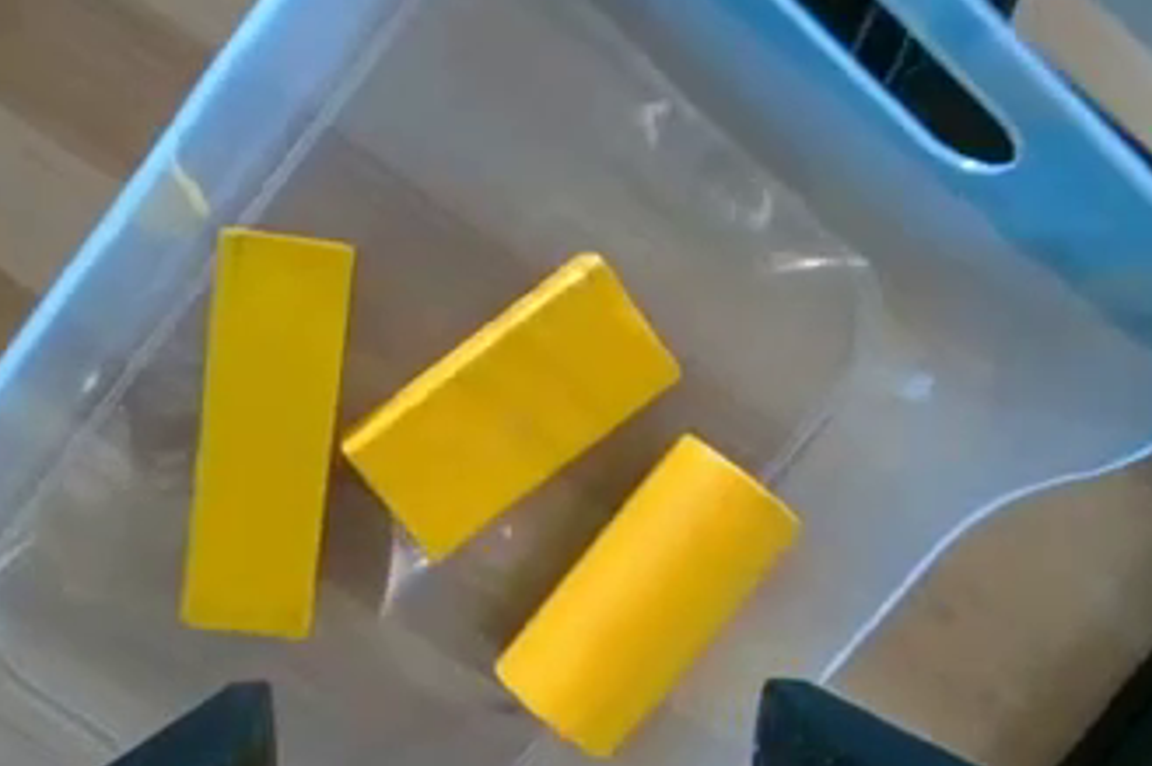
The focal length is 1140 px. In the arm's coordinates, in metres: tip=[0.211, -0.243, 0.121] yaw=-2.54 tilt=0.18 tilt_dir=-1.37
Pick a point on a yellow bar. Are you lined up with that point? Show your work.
Yellow bar: at (674, 564)
Going straight down, the gripper lands at: (436, 518)
Error right in the picture ≈ 0.045 m
Error up in the picture ≈ -0.009 m
Picture right, in the arm's axes = (cos(yaw), sin(yaw)) = (cos(-2.54), sin(-2.54)) = (-0.824, -0.566)
Picture up, in the arm's axes = (-sin(yaw), cos(yaw)) = (0.566, -0.824)
Move = error right × picture right + error up × picture up = 0.045 × (-0.824, -0.566) + (-0.009) × (0.566, -0.824) = (-0.042, -0.018) m
Target = tip + move = (0.211, -0.243) + (-0.042, -0.018) = (0.169, -0.261) m
Length of the move = √((-0.042)² + (-0.018)²) = 0.046 m
Lined up (within 0.02 m)? 0.046 ≥ 0.02, so no
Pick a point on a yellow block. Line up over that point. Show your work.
Yellow block: at (565, 362)
Going straight down, the gripper lands at: (436, 518)
Error right in the picture ≈ 0.024 m
Error up in the picture ≈ 0.030 m
Picture right, in the arm's axes = (cos(yaw), sin(yaw)) = (cos(-2.54), sin(-2.54)) = (-0.824, -0.566)
Picture up, in the arm's axes = (-sin(yaw), cos(yaw)) = (0.566, -0.824)
Move = error right × picture right + error up × picture up = 0.024 × (-0.824, -0.566) + 0.030 × (0.566, -0.824) = (-0.003, -0.038) m
Target = tip + move = (0.211, -0.243) + (-0.003, -0.038) = (0.208, -0.281) m
Length of the move = √((-0.003)² + (-0.038)²) = 0.038 m
Lined up before the move (within 0.02 m)? 0.038 ≥ 0.02, so no
